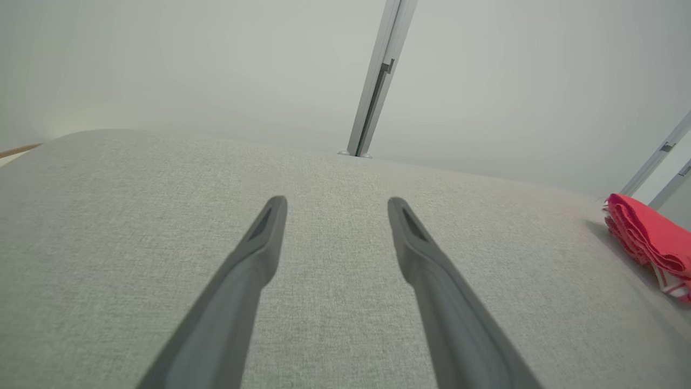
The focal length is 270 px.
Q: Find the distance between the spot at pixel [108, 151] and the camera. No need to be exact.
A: 33 centimeters
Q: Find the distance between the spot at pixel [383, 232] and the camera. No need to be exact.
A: 29 centimeters
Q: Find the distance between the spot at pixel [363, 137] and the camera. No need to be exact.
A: 76 centimeters
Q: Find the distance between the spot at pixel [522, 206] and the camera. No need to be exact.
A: 42 centimeters
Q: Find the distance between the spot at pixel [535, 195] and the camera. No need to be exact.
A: 47 centimeters
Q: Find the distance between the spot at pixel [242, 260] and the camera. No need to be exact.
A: 7 centimeters
